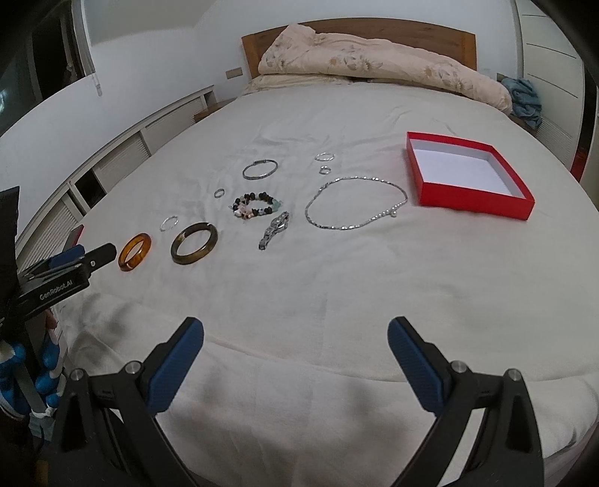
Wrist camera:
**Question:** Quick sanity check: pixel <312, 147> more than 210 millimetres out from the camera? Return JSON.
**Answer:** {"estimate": true}

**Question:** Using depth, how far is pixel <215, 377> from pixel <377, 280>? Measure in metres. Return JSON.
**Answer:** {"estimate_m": 0.184}

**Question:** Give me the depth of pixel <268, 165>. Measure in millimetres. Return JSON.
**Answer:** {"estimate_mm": 429}

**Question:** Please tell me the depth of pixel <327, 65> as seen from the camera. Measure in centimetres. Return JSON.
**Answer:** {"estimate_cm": 103.5}

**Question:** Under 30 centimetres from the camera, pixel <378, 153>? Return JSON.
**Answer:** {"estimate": false}

